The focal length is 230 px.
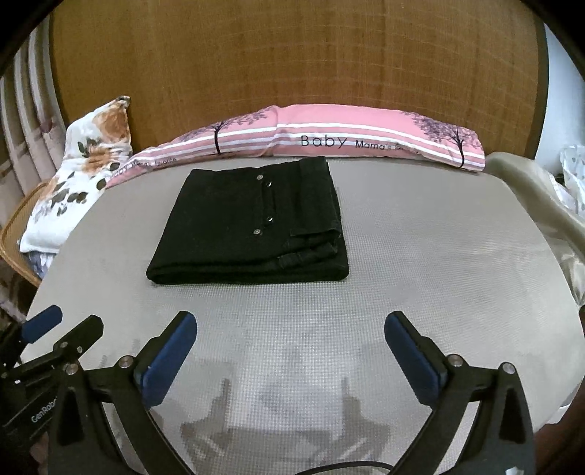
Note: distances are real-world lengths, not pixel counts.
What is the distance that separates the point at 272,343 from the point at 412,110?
2.165 feet

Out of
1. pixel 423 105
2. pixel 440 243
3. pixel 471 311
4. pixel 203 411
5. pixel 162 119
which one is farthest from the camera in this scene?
pixel 162 119

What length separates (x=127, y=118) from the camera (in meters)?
0.541

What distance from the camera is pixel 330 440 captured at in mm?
146

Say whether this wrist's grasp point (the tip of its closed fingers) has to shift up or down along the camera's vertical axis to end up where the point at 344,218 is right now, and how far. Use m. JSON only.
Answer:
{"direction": "up", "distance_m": 0.080}

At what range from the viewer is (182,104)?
0.536 meters

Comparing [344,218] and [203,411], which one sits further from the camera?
[344,218]

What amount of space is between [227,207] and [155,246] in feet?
0.450

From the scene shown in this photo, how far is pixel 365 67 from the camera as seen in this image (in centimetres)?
42.5

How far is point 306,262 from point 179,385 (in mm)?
197

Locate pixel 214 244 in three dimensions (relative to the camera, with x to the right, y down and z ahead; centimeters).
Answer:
(-9.7, -0.3, 27.6)

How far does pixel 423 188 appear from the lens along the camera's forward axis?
0.370 meters

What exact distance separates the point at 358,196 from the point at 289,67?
1.374ft

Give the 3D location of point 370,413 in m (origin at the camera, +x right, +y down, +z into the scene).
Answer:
(0.075, 0.155, 0.159)

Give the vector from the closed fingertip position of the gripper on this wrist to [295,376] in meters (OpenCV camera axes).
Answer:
(0.004, 0.088, 0.063)

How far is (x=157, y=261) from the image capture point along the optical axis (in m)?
0.263

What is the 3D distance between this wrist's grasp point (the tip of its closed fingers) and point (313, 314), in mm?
115

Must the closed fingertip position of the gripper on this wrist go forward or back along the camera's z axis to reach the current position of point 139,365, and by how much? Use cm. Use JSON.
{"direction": "back", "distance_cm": 6.5}

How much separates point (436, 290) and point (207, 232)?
1.018ft

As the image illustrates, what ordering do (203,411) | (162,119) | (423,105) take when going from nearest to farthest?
1. (203,411)
2. (423,105)
3. (162,119)

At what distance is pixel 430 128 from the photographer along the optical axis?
0.404 metres

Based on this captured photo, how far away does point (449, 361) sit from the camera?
64 mm

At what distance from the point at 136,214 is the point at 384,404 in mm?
509

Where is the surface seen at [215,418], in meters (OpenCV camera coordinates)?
(-0.072, 0.165, 0.162)

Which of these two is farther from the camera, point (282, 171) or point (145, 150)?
point (145, 150)

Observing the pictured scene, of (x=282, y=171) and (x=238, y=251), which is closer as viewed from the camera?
(x=238, y=251)

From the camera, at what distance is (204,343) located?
8.55 inches
